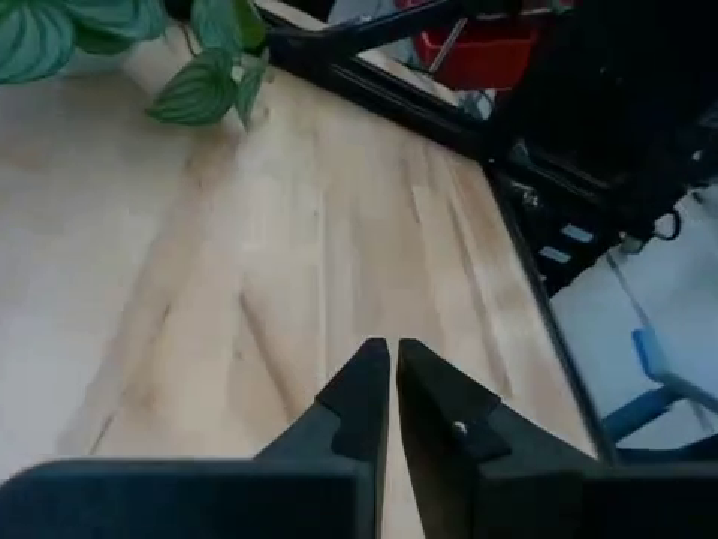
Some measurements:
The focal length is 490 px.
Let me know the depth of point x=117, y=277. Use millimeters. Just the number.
228
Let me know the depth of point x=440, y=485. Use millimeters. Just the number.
72
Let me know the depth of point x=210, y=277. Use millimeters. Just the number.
255
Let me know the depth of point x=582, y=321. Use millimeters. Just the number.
1961
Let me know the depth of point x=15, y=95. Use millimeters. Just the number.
278
